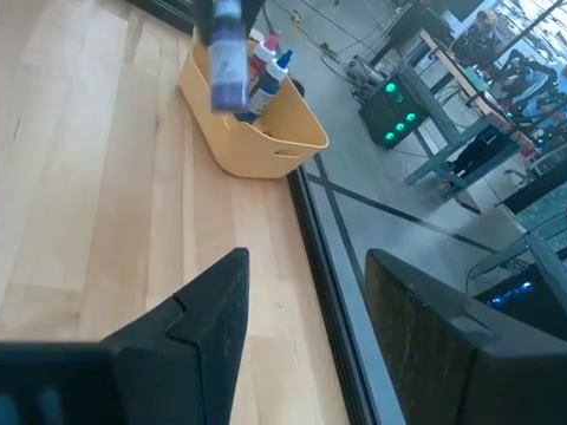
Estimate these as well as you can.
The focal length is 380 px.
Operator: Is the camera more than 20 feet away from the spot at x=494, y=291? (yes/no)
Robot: No
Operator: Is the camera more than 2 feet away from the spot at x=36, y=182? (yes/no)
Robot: No
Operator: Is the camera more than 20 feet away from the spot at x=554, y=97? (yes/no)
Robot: No
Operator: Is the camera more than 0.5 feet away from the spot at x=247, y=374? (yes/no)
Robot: Yes
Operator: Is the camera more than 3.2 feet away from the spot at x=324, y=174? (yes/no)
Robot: Yes
